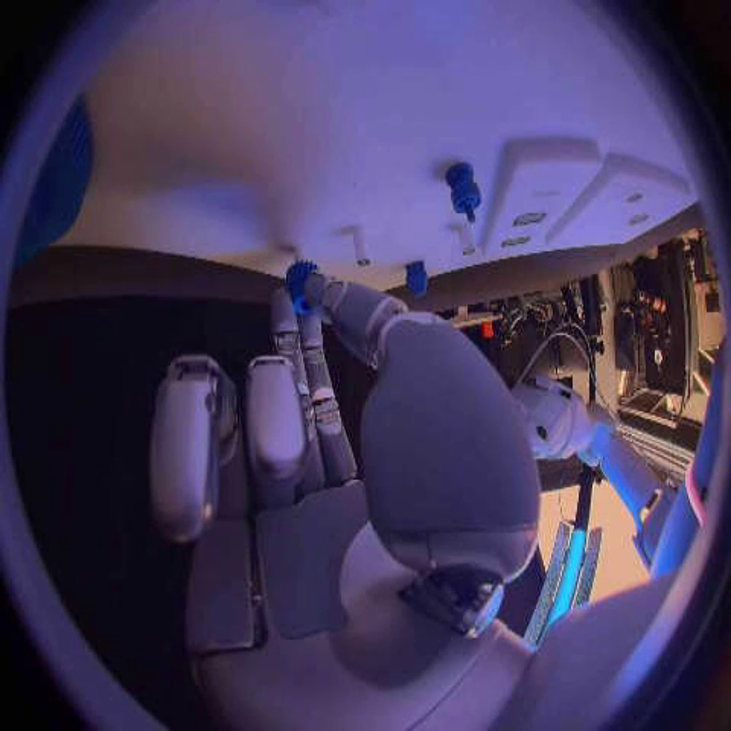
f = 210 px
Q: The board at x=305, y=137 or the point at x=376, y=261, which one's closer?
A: board at x=305, y=137
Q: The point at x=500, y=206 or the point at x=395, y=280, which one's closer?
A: point at x=500, y=206
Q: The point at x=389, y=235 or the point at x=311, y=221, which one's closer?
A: point at x=311, y=221
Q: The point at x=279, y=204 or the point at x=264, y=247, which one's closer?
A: point at x=279, y=204
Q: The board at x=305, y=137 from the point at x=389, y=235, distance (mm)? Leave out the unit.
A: 85
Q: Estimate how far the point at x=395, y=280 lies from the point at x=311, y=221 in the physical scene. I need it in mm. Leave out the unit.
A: 140
